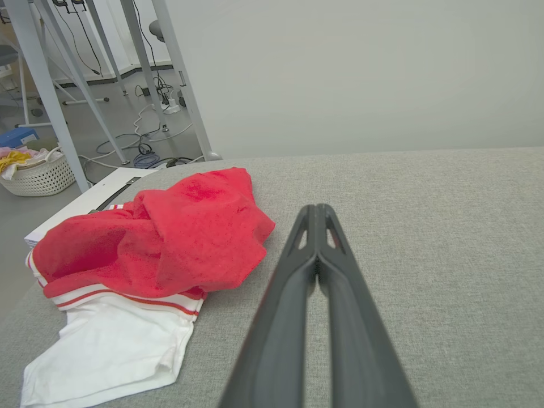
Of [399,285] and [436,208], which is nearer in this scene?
[399,285]

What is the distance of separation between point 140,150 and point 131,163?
0.427 ft

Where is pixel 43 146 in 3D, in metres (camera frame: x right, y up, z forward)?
(-1.005, 0.255, 1.293)

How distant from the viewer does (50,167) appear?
1165mm

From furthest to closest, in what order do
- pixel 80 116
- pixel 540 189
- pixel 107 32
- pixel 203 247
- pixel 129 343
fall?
pixel 107 32, pixel 80 116, pixel 540 189, pixel 129 343, pixel 203 247

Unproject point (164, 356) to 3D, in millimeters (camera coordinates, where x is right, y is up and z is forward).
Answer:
(-84, -120, 229)

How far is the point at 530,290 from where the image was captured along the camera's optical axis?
0.680ft

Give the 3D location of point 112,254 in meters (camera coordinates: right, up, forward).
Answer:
(-0.138, -0.044, 0.257)

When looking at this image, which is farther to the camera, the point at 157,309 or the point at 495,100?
the point at 495,100

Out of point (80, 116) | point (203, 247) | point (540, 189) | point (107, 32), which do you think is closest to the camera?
point (203, 247)

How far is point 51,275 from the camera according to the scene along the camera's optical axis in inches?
11.21

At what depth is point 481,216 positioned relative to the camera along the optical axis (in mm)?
276

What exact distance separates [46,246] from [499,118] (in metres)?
0.812

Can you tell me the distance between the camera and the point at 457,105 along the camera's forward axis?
561mm

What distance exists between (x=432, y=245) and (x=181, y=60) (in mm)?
629

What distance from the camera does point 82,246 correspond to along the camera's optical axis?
0.845ft

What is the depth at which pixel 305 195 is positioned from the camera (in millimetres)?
357

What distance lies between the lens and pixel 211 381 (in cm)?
21.4

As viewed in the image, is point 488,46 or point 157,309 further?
point 488,46

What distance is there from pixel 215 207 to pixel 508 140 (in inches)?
28.12

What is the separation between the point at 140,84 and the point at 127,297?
9.202ft

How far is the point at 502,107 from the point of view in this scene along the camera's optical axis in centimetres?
54.2

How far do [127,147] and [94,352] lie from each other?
145.9cm
